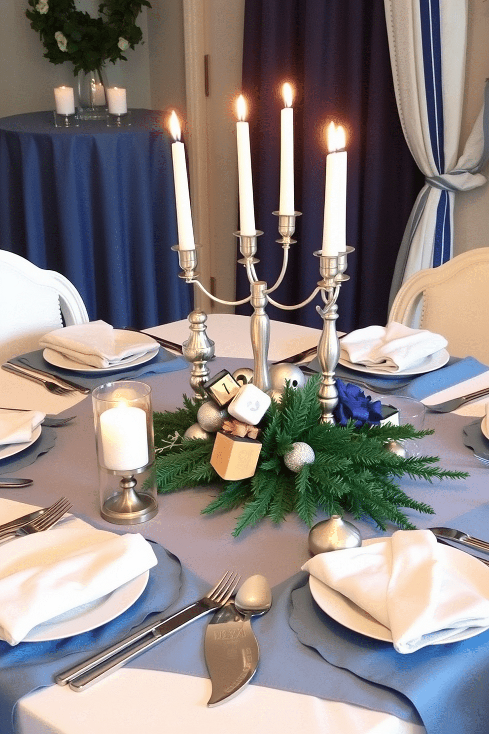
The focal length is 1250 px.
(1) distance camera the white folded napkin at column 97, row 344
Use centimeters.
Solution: I'd say 196.8 cm.
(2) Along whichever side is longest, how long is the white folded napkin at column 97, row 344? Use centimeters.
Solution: around 18.6 cm
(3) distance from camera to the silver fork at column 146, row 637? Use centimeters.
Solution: I'd estimate 128.3 cm.
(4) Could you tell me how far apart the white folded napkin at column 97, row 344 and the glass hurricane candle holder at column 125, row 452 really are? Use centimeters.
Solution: Around 52.5 cm, point to point.
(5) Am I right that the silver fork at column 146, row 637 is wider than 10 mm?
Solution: Yes.
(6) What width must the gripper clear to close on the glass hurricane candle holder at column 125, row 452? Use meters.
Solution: My estimate is 0.066 m.
